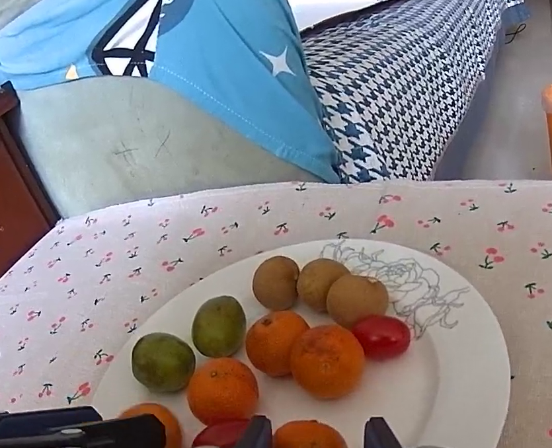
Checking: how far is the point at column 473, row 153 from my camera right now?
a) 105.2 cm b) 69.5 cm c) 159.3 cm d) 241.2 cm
a
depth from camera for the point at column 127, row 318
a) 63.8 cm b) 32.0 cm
b
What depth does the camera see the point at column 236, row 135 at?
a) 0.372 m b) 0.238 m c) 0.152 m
a
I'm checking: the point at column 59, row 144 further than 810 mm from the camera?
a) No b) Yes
a
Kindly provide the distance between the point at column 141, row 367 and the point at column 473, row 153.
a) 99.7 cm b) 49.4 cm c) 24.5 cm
a
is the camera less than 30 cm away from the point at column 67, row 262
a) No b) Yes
a
